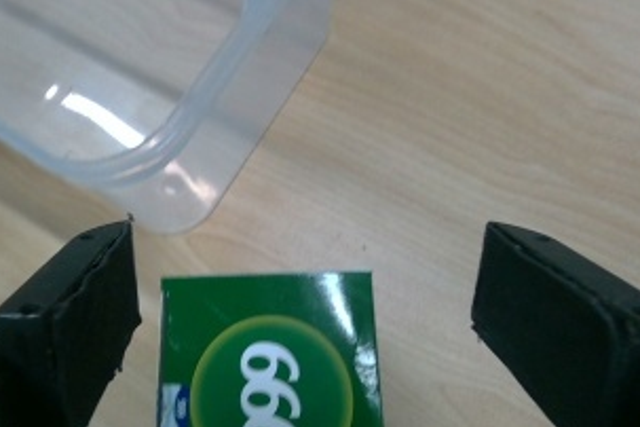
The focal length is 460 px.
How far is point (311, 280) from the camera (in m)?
0.159
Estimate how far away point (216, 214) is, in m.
0.252
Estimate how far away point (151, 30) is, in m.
0.288
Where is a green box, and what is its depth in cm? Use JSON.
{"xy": [271, 392], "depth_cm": 14.8}
